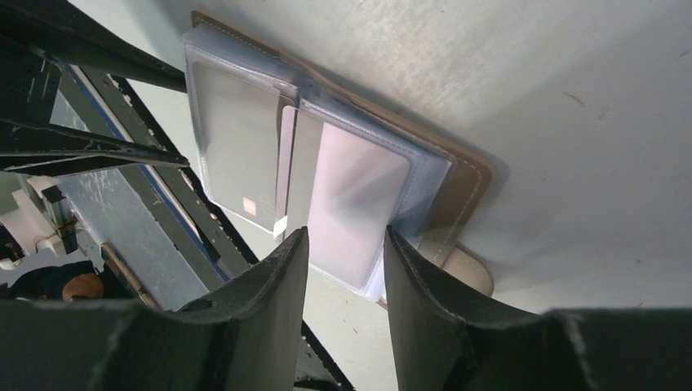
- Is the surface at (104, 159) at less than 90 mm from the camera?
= No.
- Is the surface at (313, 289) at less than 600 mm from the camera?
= Yes.
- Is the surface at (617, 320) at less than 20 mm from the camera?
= No.
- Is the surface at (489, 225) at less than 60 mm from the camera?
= No.
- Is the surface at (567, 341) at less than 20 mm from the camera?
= No.
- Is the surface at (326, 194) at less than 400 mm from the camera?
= Yes.
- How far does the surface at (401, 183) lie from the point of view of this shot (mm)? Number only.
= 135
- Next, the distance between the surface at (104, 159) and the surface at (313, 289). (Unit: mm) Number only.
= 142
